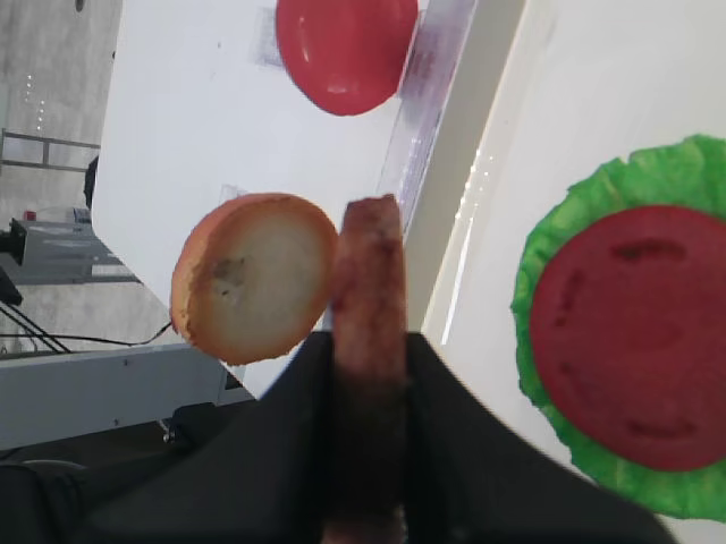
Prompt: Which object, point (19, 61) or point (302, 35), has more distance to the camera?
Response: point (19, 61)

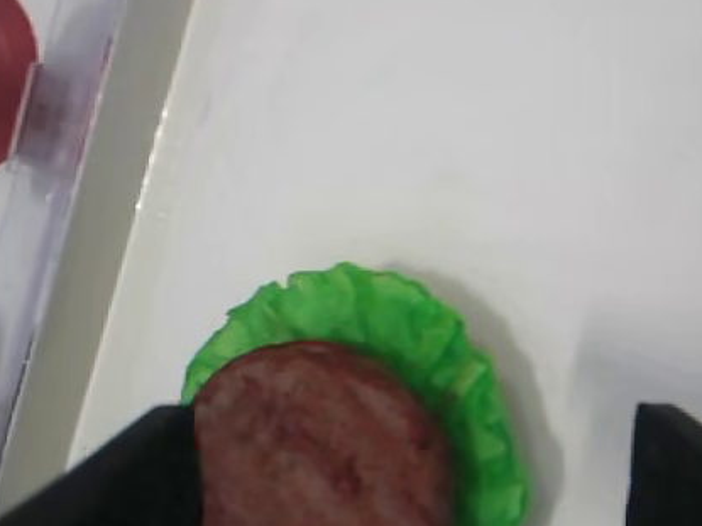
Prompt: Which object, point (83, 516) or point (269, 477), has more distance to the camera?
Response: point (269, 477)

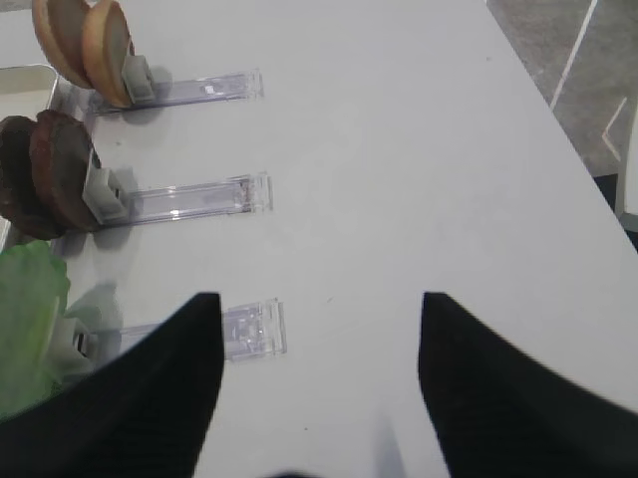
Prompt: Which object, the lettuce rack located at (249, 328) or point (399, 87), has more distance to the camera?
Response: point (399, 87)

